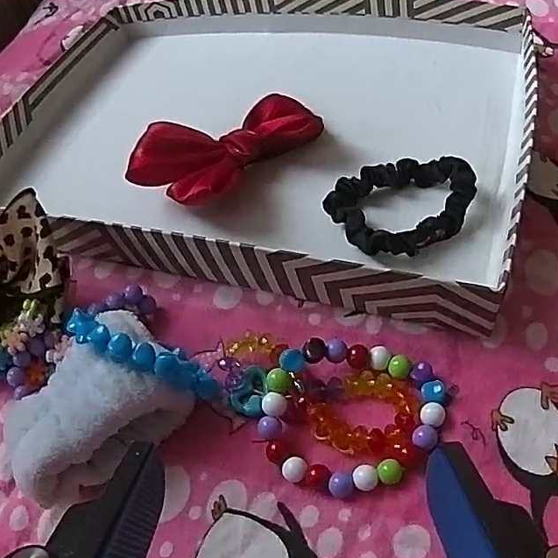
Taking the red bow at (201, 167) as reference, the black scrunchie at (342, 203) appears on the right side in the photo.
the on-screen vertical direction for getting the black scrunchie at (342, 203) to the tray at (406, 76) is up
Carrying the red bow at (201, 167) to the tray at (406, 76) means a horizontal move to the right in the frame.
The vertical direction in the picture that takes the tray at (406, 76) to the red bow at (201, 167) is down.
